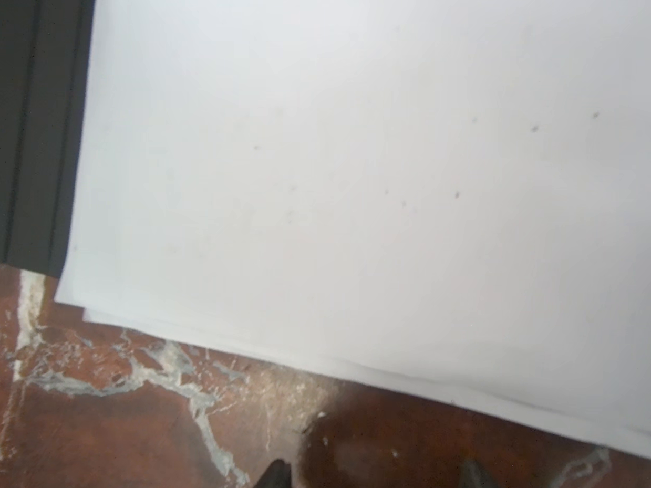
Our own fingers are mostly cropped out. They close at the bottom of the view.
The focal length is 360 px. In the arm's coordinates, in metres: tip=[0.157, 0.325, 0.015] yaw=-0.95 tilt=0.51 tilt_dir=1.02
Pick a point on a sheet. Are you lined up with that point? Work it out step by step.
Sheet: at (518, 183)
Where the gripper would land: (371, 465)
Offset right in the picture ≈ 0.039 m
Offset up in the picture ≈ 0.072 m
Picture right, in the arm's axes = (cos(yaw), sin(yaw)) = (cos(-0.95), sin(-0.95)) = (0.582, -0.813)
Picture up, in the arm's axes = (-sin(yaw), cos(yaw)) = (0.813, 0.582)
Move = offset right * picture right + offset up * picture up = 0.039 * (0.582, -0.813) + 0.072 * (0.813, 0.582) = (0.081, 0.010) m
Target = tip + move = (0.157, 0.325) + (0.081, 0.010) = (0.238, 0.335) m
Distance to move = sqrt(0.081^2 + 0.010^2) = 0.082 m
Lined up (within 0.02 m)? 0.082 >= 0.02, so no
